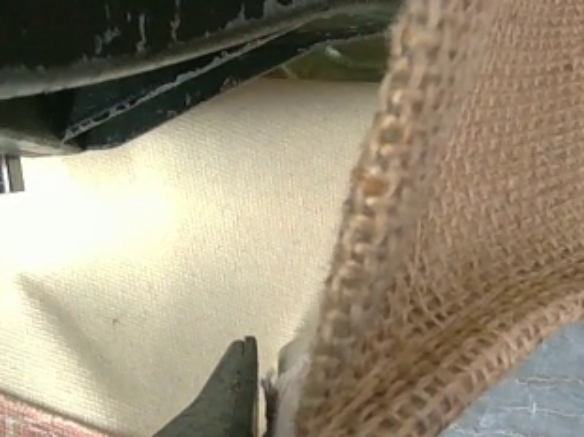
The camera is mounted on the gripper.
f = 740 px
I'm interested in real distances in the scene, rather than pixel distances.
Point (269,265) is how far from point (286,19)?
Around 6.5 centimetres, point to point.
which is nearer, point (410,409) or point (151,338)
Point (410,409), I think.
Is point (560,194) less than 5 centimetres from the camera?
No.
